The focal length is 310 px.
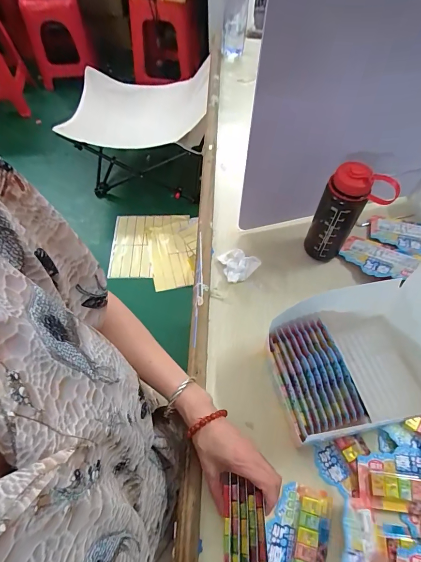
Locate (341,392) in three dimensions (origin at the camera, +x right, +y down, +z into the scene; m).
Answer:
(0.171, 0.147, 0.387)

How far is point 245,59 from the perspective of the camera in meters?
0.94

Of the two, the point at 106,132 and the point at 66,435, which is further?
the point at 106,132

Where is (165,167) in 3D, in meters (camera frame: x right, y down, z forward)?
(-0.198, -0.498, 1.532)

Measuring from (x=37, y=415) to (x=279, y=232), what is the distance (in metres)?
0.55

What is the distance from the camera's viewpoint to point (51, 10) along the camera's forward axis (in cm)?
210.7

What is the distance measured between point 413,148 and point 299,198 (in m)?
0.30

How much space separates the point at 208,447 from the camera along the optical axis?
360mm

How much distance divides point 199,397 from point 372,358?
26.5cm

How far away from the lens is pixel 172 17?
1.82 metres

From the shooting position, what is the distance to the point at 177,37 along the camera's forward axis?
1960 mm

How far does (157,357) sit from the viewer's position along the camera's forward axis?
40.6 centimetres

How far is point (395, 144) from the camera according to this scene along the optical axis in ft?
1.84

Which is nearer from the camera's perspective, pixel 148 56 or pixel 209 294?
pixel 209 294

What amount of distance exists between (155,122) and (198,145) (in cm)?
29.1

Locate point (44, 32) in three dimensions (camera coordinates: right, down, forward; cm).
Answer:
(-98.2, -144.8, 215.8)

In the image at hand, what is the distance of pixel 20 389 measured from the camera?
0.17 metres

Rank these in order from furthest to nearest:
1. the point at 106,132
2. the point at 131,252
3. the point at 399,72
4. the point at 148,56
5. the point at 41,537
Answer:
the point at 148,56 > the point at 106,132 > the point at 131,252 > the point at 399,72 > the point at 41,537

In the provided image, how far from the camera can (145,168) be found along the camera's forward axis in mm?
1570

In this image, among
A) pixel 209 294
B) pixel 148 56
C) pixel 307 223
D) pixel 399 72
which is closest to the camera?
pixel 399 72

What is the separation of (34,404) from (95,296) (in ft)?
0.60

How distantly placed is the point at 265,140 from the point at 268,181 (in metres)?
0.14

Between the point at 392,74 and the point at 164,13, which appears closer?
the point at 392,74
